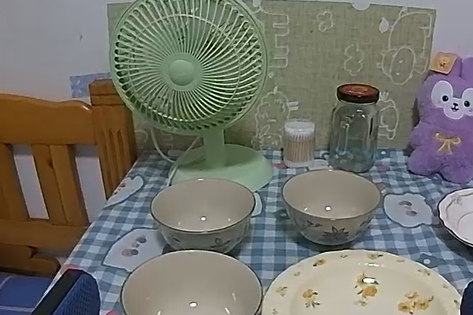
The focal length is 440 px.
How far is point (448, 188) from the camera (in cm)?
68.4
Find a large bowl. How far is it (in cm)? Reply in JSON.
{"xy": [192, 307], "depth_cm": 40.5}
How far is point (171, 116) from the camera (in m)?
0.579
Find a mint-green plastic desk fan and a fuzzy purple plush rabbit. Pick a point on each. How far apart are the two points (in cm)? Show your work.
Mint-green plastic desk fan: pixel (188, 48), depth ≈ 52.9 cm
Fuzzy purple plush rabbit: pixel (456, 102), depth ≈ 69.2 cm
Gap across the image ≈ 41.6 cm
Depth gap = 69.2 - 52.9 = 16.3 cm
Distance = √(gap across the image² + depth gap²) = √(41.6² + 16.3²) = 44.7 cm
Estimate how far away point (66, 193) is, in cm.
84.4
